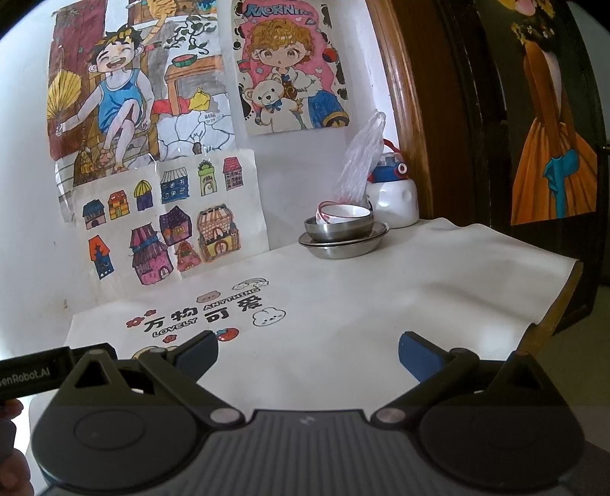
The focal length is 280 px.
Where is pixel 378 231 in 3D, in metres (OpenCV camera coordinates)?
(0.125, -0.061, 0.501)

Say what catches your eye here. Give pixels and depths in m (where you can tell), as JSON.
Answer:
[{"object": "clear plastic bag", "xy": [362, 153]}, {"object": "white cloth", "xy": [419, 290], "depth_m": 0.331}, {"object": "steel plate", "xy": [343, 244], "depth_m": 0.456}]

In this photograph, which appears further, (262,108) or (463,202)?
(463,202)

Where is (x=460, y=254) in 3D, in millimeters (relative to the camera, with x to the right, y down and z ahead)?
(240, -18, 402)

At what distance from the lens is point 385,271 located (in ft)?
1.329

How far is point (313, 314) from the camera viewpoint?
1.081 feet

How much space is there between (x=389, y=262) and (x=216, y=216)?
1.122ft

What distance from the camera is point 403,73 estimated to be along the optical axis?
1.685ft

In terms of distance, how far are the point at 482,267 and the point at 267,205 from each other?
0.430 metres

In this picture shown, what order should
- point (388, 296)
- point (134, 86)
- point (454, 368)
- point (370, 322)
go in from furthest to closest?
point (134, 86) > point (388, 296) > point (370, 322) > point (454, 368)

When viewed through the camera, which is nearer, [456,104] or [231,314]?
[231,314]

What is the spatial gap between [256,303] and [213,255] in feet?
0.725

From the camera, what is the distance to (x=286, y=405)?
0.204 metres

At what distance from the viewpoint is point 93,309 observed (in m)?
0.440

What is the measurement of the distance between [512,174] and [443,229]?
1.398 feet

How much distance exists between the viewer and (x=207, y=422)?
4.9 cm

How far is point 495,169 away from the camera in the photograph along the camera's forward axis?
0.661m

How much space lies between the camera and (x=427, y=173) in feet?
1.936
